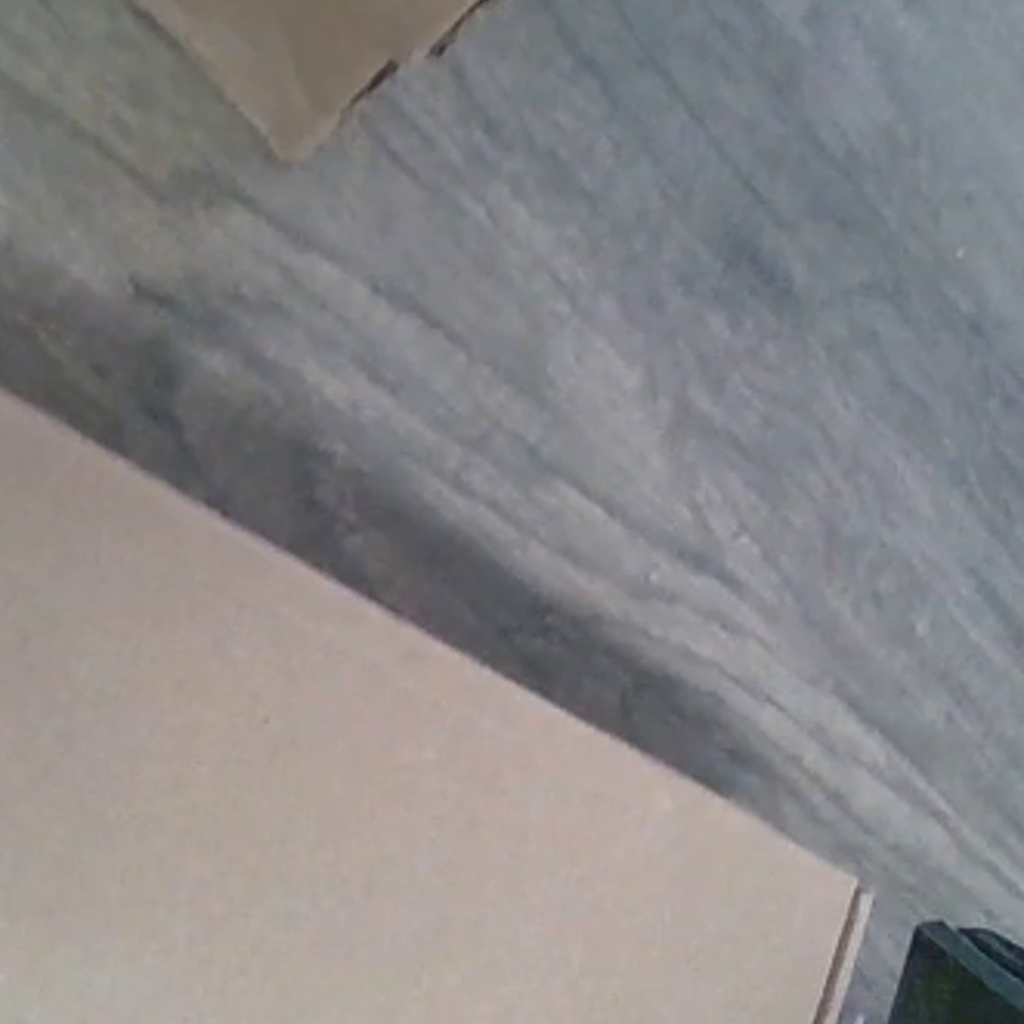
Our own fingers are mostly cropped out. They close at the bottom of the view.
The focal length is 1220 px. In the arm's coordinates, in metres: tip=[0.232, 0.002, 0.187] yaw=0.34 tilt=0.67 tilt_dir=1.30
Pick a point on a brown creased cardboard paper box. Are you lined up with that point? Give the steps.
Brown creased cardboard paper box: pixel (227, 945)
Spot straight below the gripper: (48, 837)
Error right in the picture: about 0.032 m
Error up in the picture: about -0.021 m
Picture right, in the arm's axes = (cos(yaw), sin(yaw)) = (cos(0.34), sin(0.34)) = (0.943, 0.333)
Picture up, in the arm's axes = (-sin(yaw), cos(yaw)) = (-0.333, 0.943)
Move = error right * picture right + error up * picture up = 0.032 * (0.943, 0.333) + (-0.021) * (-0.333, 0.943) = (0.037, -0.009) m
New position = tip + move = (0.232, 0.002) + (0.037, -0.009) = (0.269, -0.007) m
Distance to move = sqrt(0.037^2 + (-0.009)^2) = 0.038 m
Lined up (within 0.02 m)? 0.038 >= 0.02, so no
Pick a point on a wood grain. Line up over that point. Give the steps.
Wood grain: pixel (756, 348)
Spot straight below the gripper: (48, 837)
Error right in the picture: about 0.219 m
Error up in the picture: about 0.123 m
Picture right, in the arm's axes = (cos(yaw), sin(yaw)) = (cos(0.34), sin(0.34)) = (0.943, 0.333)
Picture up, in the arm's axes = (-sin(yaw), cos(yaw)) = (-0.333, 0.943)
Move = error right * picture right + error up * picture up = 0.219 * (0.943, 0.333) + 0.123 * (-0.333, 0.943) = (0.166, 0.189) m
New position = tip + move = (0.232, 0.002) + (0.166, 0.189) = (0.398, 0.191) m
Distance to move = sqrt(0.166^2 + 0.189^2) = 0.252 m
Lined up before moving (within 0.02 m)? 0.252 >= 0.02, so no
